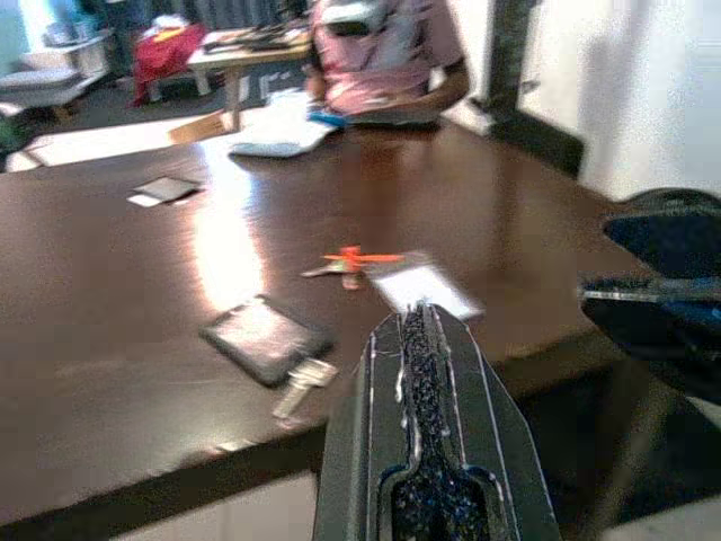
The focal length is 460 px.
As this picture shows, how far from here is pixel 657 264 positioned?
0.532ft

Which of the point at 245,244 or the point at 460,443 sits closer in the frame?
the point at 460,443

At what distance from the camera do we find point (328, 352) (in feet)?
1.077

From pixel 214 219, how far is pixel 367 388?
0.490m

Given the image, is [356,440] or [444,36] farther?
[444,36]

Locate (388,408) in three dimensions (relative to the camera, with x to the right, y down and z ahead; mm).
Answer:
(4, 23, 74)

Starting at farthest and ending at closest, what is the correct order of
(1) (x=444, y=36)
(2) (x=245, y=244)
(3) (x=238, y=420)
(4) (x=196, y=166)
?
(1) (x=444, y=36), (4) (x=196, y=166), (2) (x=245, y=244), (3) (x=238, y=420)

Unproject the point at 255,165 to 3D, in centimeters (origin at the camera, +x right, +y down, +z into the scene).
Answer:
(-16.4, -15.4, 69.3)

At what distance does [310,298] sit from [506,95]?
0.923m

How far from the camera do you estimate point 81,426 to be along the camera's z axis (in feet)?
0.932

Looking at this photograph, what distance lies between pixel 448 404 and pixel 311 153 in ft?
2.271

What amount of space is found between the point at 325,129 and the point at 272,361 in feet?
1.732

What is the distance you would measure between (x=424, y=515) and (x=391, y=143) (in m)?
0.740

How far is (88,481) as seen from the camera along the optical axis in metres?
0.248

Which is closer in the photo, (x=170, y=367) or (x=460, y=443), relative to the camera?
(x=460, y=443)

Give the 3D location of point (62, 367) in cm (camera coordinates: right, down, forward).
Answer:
(-22.1, 7.4, 33.5)

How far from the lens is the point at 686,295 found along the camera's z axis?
10.0cm

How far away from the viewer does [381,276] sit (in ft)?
1.351

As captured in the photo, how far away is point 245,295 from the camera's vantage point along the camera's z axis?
1.294 feet

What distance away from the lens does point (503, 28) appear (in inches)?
40.66

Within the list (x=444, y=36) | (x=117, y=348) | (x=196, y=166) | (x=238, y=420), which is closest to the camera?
(x=238, y=420)

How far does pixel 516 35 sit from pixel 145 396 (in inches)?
42.15

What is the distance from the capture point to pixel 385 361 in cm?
8.5
